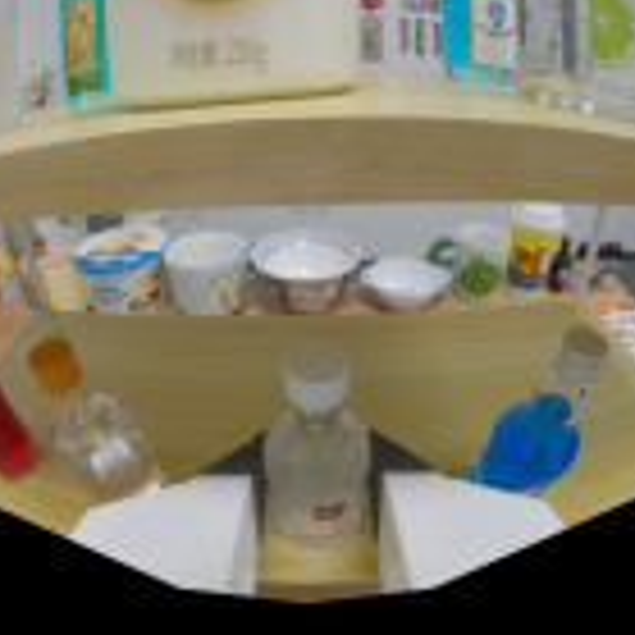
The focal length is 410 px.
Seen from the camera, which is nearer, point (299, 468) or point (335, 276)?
point (299, 468)

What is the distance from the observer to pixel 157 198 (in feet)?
0.151

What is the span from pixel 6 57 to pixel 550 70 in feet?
0.468

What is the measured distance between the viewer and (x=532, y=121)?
0.136ft

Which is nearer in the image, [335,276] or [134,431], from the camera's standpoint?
[134,431]

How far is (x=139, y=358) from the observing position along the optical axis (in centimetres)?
25.8

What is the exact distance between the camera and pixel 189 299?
52.7 cm

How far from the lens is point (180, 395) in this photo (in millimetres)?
232

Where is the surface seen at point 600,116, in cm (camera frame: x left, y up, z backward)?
(-5.8, 3.7, -5.7)

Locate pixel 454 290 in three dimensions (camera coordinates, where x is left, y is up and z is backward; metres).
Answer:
(-0.214, 0.037, -0.600)

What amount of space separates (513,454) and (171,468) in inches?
6.29

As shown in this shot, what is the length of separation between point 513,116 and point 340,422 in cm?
10.3

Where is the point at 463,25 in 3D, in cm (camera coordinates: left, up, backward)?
(-6.5, 12.1, -12.7)

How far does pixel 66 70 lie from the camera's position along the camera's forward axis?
0.135 meters

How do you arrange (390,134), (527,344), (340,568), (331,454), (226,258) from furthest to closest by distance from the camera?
(226,258)
(527,344)
(340,568)
(331,454)
(390,134)

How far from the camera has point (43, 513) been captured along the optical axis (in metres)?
0.149

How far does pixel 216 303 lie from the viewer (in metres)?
0.529

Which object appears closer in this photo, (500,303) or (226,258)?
(226,258)

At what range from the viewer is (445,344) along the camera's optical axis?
0.875 ft

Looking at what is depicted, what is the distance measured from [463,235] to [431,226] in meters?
1.486

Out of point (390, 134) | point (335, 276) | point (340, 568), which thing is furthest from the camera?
point (335, 276)

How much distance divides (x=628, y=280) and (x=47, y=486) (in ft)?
8.948

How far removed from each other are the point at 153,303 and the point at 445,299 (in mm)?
435
